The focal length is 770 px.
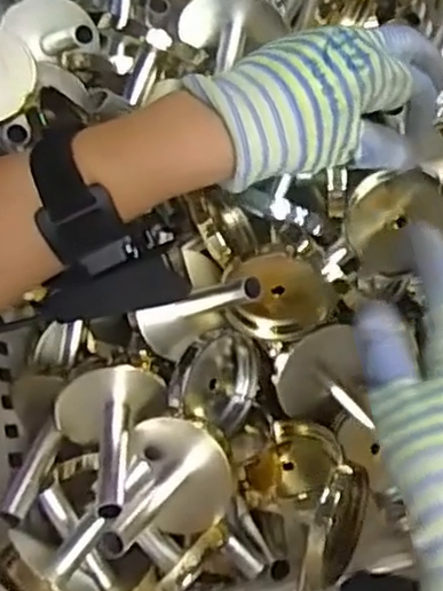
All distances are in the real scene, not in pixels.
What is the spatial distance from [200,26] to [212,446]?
0.243m

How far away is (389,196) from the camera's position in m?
0.444

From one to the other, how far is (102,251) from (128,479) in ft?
0.396

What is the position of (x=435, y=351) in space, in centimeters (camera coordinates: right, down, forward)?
(9.5, 2.4, 34.0)

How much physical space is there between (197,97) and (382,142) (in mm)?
101

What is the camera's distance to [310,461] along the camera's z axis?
49.4 centimetres

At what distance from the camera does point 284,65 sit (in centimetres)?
35.9

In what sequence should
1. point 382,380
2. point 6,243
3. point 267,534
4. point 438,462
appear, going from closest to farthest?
point 438,462 → point 382,380 → point 6,243 → point 267,534

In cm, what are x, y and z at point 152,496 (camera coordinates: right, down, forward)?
(-3.3, 9.8, 40.5)

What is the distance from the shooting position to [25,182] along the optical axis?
38.8 cm

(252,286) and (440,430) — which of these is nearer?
(440,430)

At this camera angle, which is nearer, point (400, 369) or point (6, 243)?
point (400, 369)

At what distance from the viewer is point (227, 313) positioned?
457mm

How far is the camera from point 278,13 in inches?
17.26

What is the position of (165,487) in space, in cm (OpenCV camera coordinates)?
(-2.7, 9.6, 41.4)

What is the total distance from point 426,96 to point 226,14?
13.6 centimetres

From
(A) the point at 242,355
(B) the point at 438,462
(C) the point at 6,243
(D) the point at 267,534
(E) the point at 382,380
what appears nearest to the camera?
(B) the point at 438,462

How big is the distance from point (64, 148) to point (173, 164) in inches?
2.27

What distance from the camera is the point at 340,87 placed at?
0.346m

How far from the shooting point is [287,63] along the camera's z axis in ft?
1.179

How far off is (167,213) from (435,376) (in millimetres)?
218

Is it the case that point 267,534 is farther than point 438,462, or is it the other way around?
point 267,534

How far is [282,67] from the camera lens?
35.9 cm
